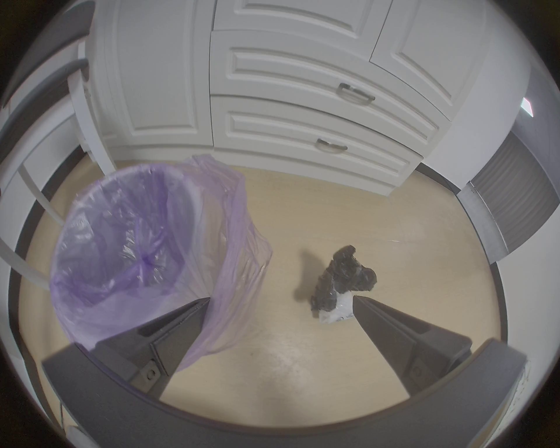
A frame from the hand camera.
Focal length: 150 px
**Could you check which is nearer to the camera, the surface at (287, 334) or the surface at (254, 153)? Answer in a sentence.**
Between the surface at (287, 334) and the surface at (254, 153), the one more in the foreground is the surface at (287, 334).

**The surface at (297, 242) vs the surface at (398, 212): is the first one nearer the camera? (Y/N)**
Y

**Need depth of the surface at (355, 153) from the camera. I need it in cm. Answer in a sentence.**
The depth of the surface at (355, 153) is 47.2cm.

